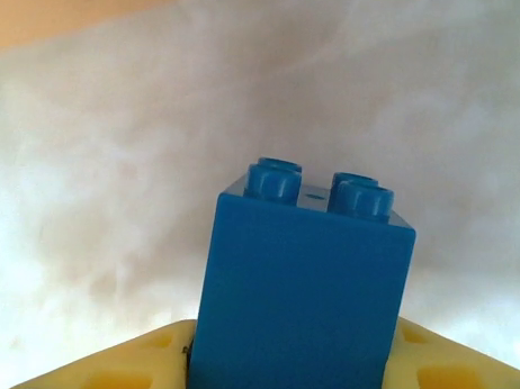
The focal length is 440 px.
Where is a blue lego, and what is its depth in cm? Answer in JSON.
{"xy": [307, 267], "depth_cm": 7.0}
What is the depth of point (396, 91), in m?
0.108
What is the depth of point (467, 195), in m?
0.109
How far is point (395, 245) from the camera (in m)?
0.069
